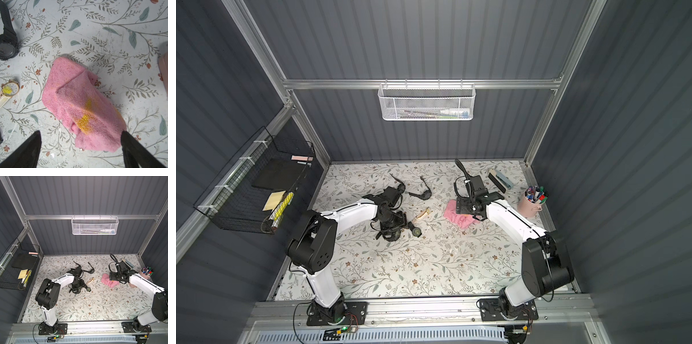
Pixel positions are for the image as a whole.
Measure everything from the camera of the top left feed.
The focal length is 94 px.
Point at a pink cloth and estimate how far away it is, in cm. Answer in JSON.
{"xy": [80, 104], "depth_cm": 14.8}
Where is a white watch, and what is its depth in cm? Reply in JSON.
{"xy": [10, 88], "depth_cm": 21.2}
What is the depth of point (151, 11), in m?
0.199
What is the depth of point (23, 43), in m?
0.234
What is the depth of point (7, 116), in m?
0.226
